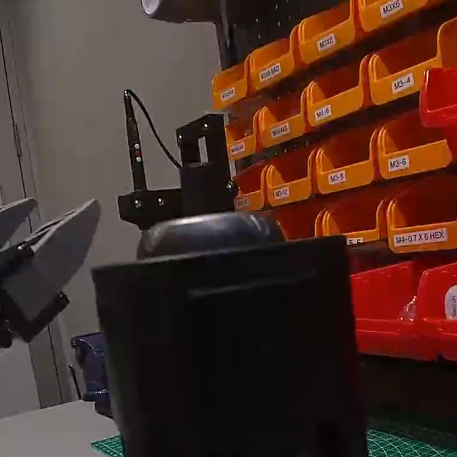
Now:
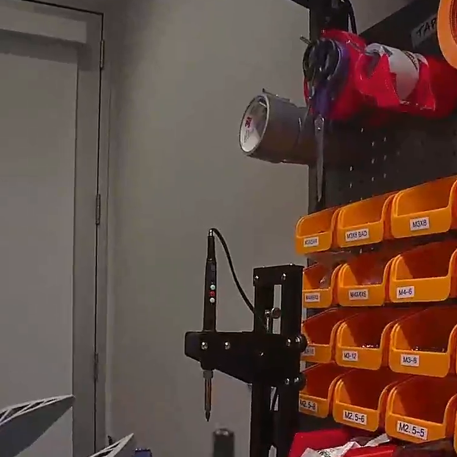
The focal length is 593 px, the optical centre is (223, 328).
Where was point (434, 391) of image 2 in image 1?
[364, 202]
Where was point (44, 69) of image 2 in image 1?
out of view
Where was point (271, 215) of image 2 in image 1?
[189, 98]
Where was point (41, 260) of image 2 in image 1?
out of view
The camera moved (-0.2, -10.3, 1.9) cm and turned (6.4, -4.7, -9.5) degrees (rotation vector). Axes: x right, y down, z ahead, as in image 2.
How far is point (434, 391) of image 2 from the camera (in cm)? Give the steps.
In image 1: (364, 202)
Lens distortion: small
Corrected for the turn = (364, 202) rotated by (-6.4, 4.7, 9.5) degrees = (428, 297)
Shift in y = 297 - 391 = -94 px
Pixels from centre = 297 - 328 = -31 px
Depth = (focal length * move down - pixels from centre * move ahead) / shift = (593 * (-10.3) - (-31) * 1.9) / (-94) = (-6107.9 - (-58.9)) / (-94) = -6049 / (-94) = 64.4 cm
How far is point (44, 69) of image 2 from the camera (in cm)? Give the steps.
In image 1: out of view, so can't triangulate
Estimated depth ~ 226.6 cm
